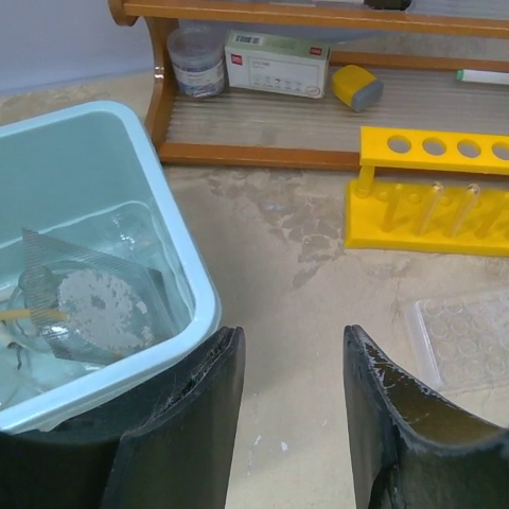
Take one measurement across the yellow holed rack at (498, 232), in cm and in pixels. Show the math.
Real size ~ 11.5 cm
Edges: (475, 254), (482, 135)
Size in the image = sqrt((482 - 475)**2 + (254 - 135)**2) = 119 px
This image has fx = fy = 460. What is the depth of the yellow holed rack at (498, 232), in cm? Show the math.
Depth = focal length * real size / size in the image = 460 * 11.5 / 119 = 44.5 cm
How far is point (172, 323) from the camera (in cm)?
38.5
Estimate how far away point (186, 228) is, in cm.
28.8
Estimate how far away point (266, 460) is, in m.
0.36
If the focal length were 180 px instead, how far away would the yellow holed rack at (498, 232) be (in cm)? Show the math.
Depth = focal length * real size / size in the image = 180 * 11.5 / 119 = 17.4 cm
